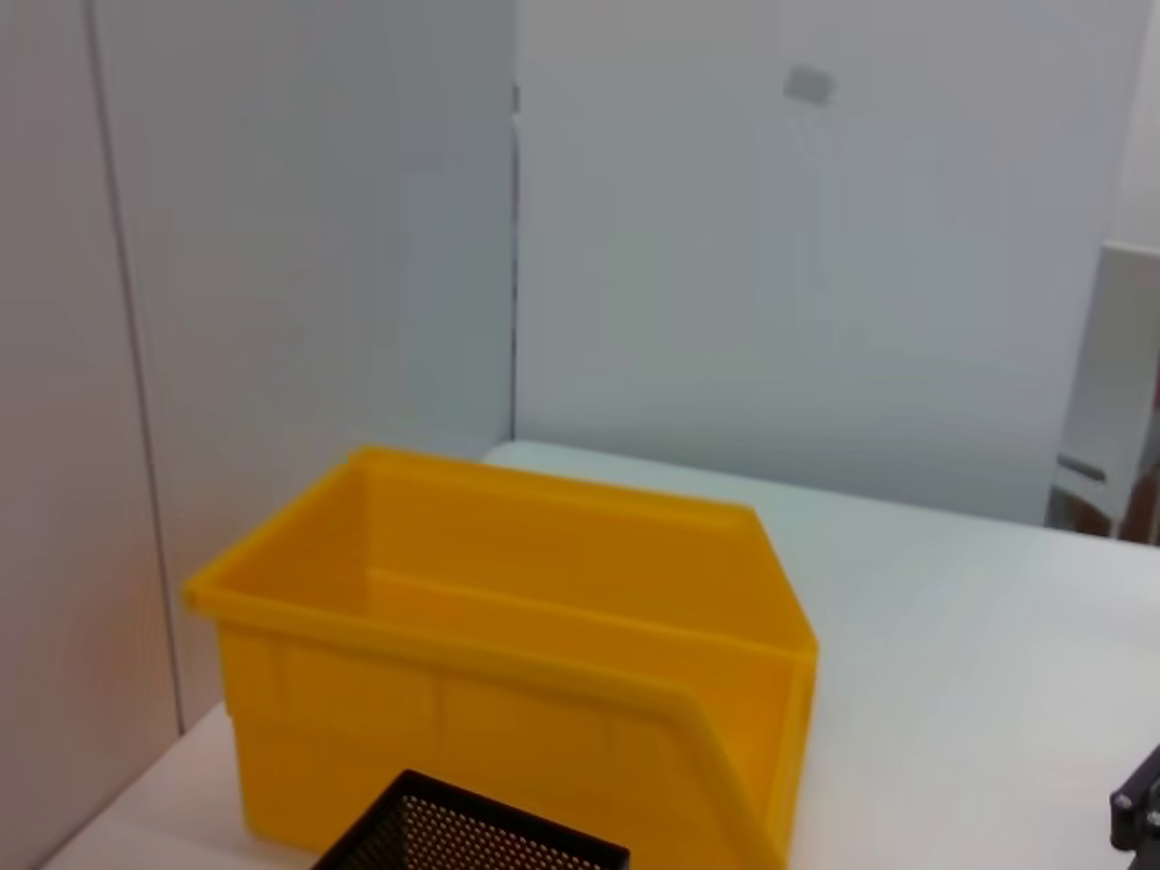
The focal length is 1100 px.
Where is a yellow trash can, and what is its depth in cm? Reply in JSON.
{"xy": [501, 575], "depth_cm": 50.4}
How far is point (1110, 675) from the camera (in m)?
0.578
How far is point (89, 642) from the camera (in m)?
0.438
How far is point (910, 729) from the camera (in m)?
0.530
